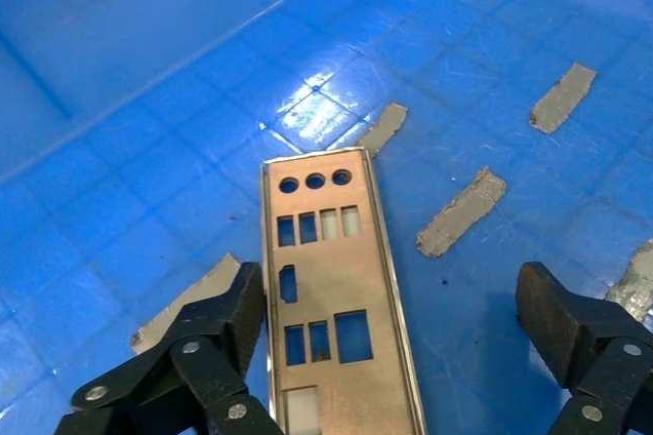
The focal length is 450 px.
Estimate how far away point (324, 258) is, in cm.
17.2
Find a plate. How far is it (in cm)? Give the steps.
Position in the image: (336, 318)
Opposite edges: (270, 322), (398, 302)
Span in the image = sqrt((398 - 270)^2 + (322 - 302)^2) = 130 px
Physical span: about 4.7 cm
Distance from the camera = focal length * physical span / span in the image = 450 * 4.7 / 130 = 16.3 cm
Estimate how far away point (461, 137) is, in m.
0.198
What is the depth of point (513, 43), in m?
0.223
